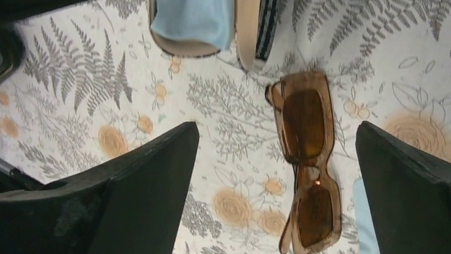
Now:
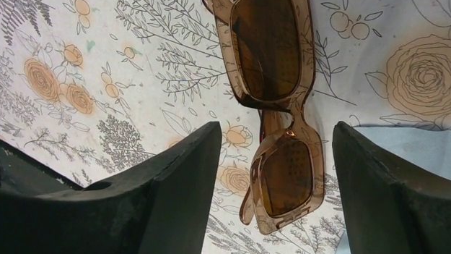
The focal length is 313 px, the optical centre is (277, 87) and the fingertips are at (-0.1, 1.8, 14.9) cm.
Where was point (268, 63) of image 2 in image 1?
[301, 134]
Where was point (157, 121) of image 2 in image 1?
[209, 175]
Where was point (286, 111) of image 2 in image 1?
[315, 167]
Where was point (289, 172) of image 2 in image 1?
[314, 216]
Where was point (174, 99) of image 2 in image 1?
[226, 158]
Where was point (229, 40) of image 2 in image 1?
[282, 122]
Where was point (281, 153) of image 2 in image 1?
[310, 200]
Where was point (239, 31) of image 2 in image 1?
[285, 114]
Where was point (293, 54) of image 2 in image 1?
[319, 128]
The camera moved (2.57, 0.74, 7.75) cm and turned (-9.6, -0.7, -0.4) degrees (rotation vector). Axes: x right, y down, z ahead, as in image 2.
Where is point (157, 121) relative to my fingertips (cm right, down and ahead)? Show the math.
Match in image 1: (209, 175)
Lens distortion: small
Without the rotation = (209, 175) rotated by (9.6, 0.7, 0.4) degrees = (215, 120)
Disparity in x = 215 - 157 = 58 px
Pixels from centre = 215 - 277 = -62 px
Depth = (focal length × move right - pixels from centre × move ahead) / disparity = (313 × 2.57 - (-62) × 7.75) / 58 = (804.41 - (-480.5)) / 58 = 1284.91 / 58 = 22.2 cm
Right of the camera = (x - centre x) × depth / focal length = (157 - 277) × 22.2 / 313 = -8.5 cm
Down from the camera = (y - centre y) × depth / focal length = (121 - 87) × 22.2 / 313 = 2.4 cm
Offset = (right, down, depth) - fingertips = (-8.5, 2.4, 22.2) - (-0.1, 1.8, 14.9) = (-8.4, 0.6, 7.3) cm
Between the fingers? no
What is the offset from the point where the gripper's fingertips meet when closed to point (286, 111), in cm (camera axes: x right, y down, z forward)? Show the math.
Match in image 1: (315, 167)
Lens distortion: small
Without the rotation = (315, 167) rotated by (9.6, 0.7, 0.4) degrees = (317, 113)
Disparity in x = 317 - 286 = 31 px
Pixels from centre = 317 - 277 = 40 px
Depth = (focal length × move right - pixels from centre × move ahead) / disparity = (313 × 2.57 - 40 × 7.75) / 31 = (804.41 - 310) / 31 = 494.41 / 31 = 15.9 cm
Right of the camera = (x - centre x) × depth / focal length = (286 - 277) × 15.9 / 313 = 0.5 cm
Down from the camera = (y - centre y) × depth / focal length = (111 - 87) × 15.9 / 313 = 1.2 cm
Offset = (right, down, depth) - fingertips = (0.5, 1.2, 15.9) - (-0.1, 1.8, 14.9) = (0.6, -0.6, 1.0) cm
Between the fingers? maybe
